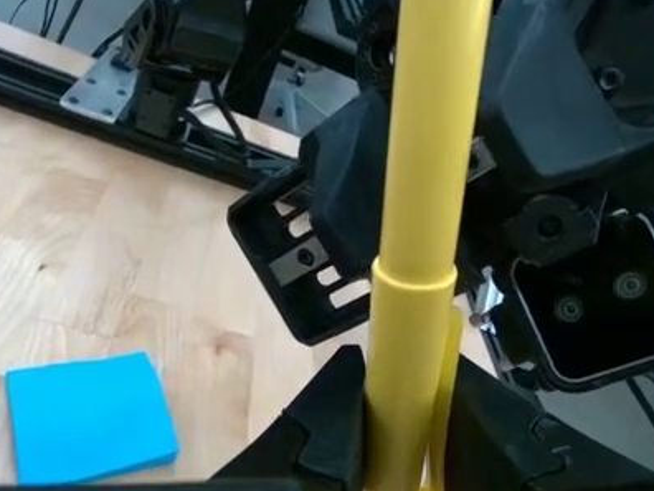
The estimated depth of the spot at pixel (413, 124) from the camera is sixty-six millimetres.
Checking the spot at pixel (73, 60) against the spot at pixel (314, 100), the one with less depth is the spot at pixel (73, 60).
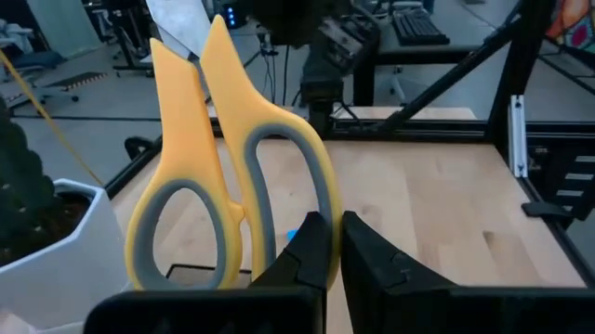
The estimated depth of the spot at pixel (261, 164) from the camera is six hundred twenty-five millimetres.
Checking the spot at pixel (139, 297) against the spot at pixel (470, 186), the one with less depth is the spot at pixel (139, 297).
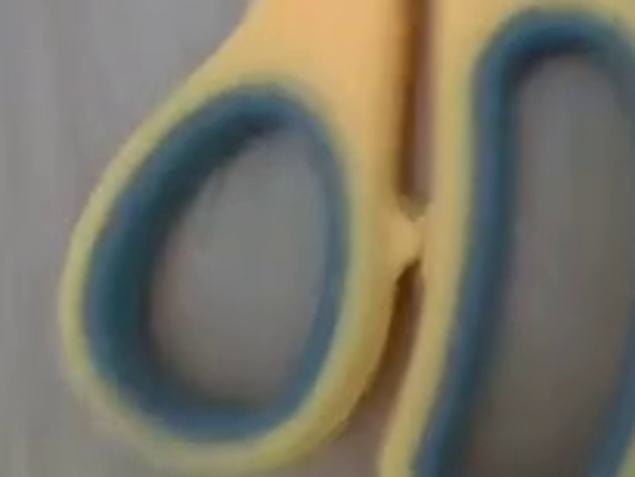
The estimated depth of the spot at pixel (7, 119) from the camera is one hundred thirty-seven millimetres.
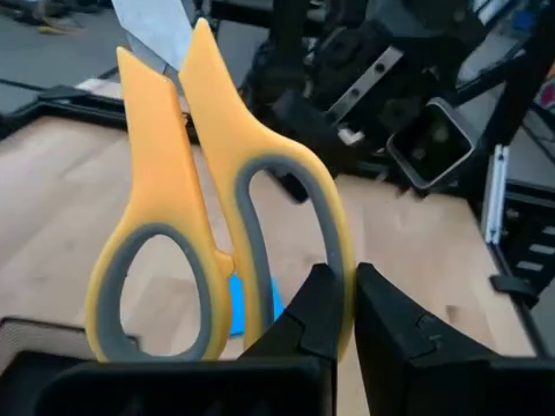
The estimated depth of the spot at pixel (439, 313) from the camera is four hundred fourteen millimetres.
